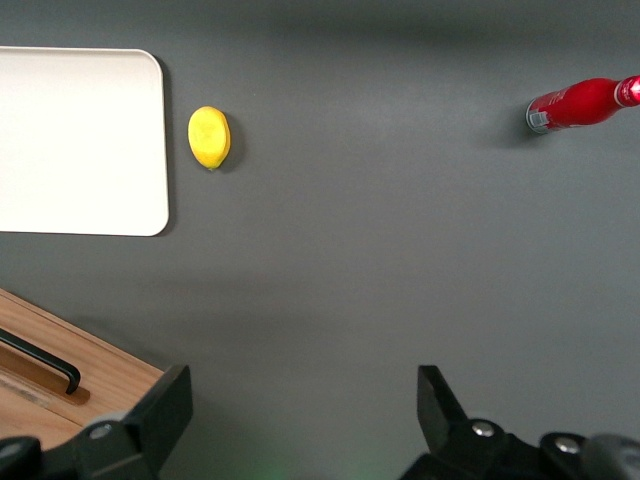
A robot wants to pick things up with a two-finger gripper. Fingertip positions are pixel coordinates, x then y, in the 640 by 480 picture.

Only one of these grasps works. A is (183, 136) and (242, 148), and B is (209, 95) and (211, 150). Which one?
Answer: A

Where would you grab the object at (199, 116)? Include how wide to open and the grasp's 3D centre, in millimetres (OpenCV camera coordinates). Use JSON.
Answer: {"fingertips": [[185, 141], [242, 138]], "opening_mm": 84, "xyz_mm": [-162, -147, 563]}

